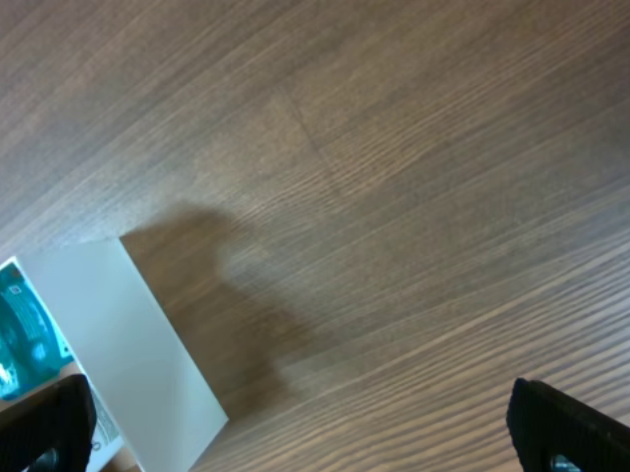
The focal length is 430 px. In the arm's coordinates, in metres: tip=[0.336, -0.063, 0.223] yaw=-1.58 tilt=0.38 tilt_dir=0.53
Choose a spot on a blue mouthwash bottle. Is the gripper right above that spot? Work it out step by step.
Blue mouthwash bottle: at (0, 346)
Going straight down, the gripper lands at: (378, 253)
Gap right in the picture ≈ -0.206 m
Gap up in the picture ≈ -0.044 m
Picture right, in the arm's axes = (cos(yaw), sin(yaw)) = (cos(-1.58), sin(-1.58)) = (-0.009, -1.000)
Picture up, in the arm's axes = (-sin(yaw), cos(yaw)) = (1.000, -0.009)
Move = gap right × picture right + gap up × picture up = -0.206 × (-0.009, -1.000) + (-0.044) × (1.000, -0.009) = (-0.042, 0.206) m
Goal = tip + move = (0.336, -0.063) + (-0.042, 0.206) = (0.294, 0.143) m
Length of the move = √((-0.042)² + 0.206²) = 0.210 m
Lined up (within 0.02 m)? 0.210 ≥ 0.02, so no
